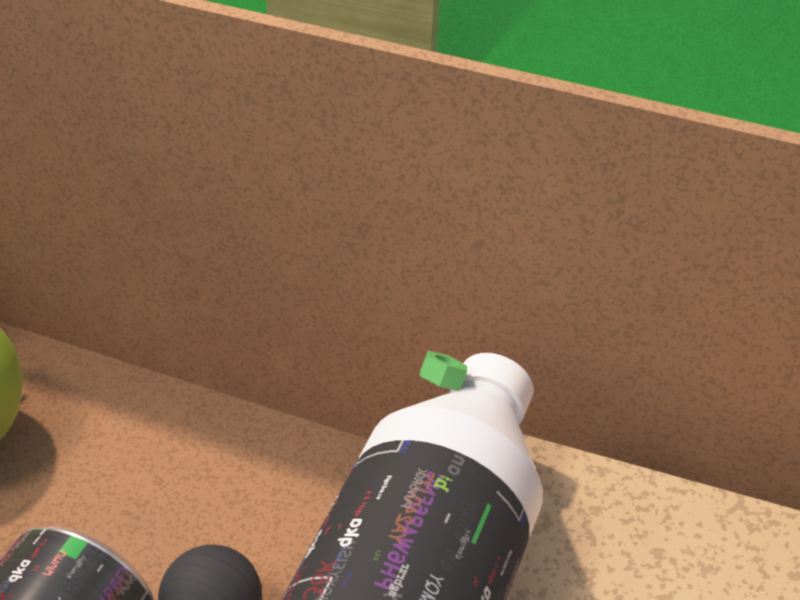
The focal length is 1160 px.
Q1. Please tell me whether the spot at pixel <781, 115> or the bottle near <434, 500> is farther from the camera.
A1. the spot at pixel <781, 115>

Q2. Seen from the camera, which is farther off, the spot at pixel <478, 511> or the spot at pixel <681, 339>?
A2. the spot at pixel <681, 339>

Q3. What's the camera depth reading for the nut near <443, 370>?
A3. 42.7 centimetres

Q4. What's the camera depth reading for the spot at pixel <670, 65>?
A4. 243.7 centimetres

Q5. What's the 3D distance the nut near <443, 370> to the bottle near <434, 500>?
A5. 6.7 centimetres

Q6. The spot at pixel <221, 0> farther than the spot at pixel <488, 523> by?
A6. 221.1 centimetres

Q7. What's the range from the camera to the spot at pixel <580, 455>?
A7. 47.5 centimetres

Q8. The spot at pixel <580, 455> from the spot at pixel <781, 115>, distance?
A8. 199.7 centimetres

